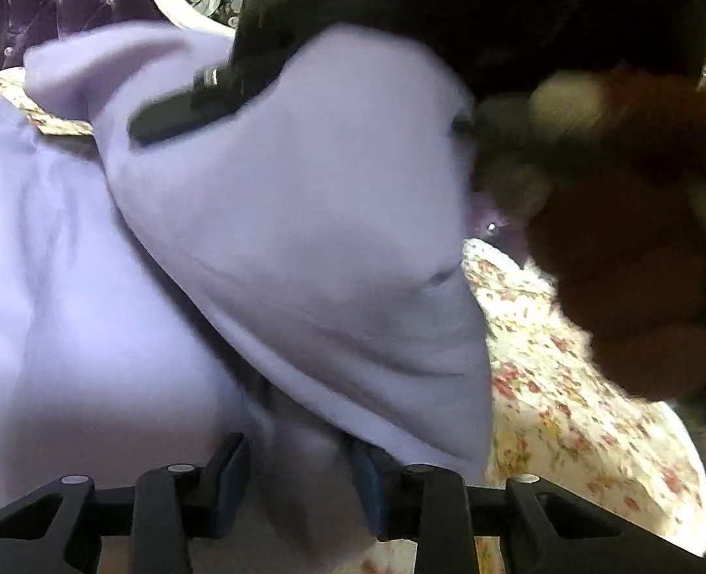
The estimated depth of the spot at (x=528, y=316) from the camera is 0.568 m.
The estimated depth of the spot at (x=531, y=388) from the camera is 0.419 m.
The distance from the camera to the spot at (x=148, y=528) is 0.069 m.
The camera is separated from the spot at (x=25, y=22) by 0.556 m.
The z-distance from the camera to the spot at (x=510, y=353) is 0.458 m.
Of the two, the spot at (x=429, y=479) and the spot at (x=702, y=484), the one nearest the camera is the spot at (x=429, y=479).
